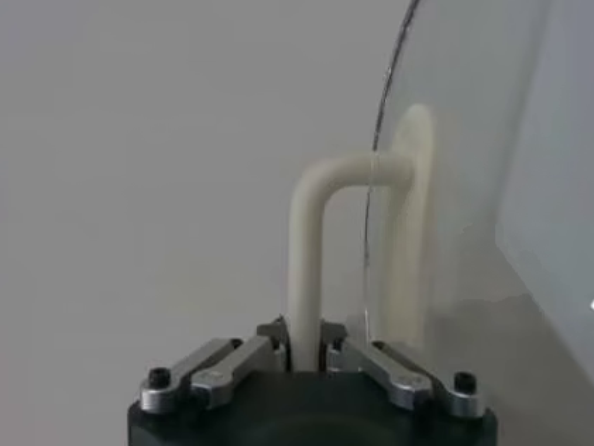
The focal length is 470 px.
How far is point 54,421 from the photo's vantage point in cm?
72.0

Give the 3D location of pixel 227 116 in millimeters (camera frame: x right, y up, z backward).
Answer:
(-77, 119, -513)

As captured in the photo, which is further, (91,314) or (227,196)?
(91,314)

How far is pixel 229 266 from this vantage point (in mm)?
623

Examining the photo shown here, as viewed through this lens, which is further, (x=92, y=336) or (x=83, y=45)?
(x=92, y=336)

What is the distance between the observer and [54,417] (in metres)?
0.718

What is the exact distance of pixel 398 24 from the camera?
18.25 inches

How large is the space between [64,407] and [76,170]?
40.3 cm

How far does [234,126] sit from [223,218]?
123mm

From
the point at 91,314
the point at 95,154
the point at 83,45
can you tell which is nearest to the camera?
the point at 83,45

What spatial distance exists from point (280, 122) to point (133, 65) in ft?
0.547

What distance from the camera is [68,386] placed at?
2.283 feet

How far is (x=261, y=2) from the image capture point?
450mm

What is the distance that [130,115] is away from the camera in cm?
50.9

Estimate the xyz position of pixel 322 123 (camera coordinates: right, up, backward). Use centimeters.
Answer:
(2.8, 11.1, -51.9)

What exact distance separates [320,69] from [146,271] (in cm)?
34.9

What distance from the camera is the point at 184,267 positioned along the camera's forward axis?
2.039ft
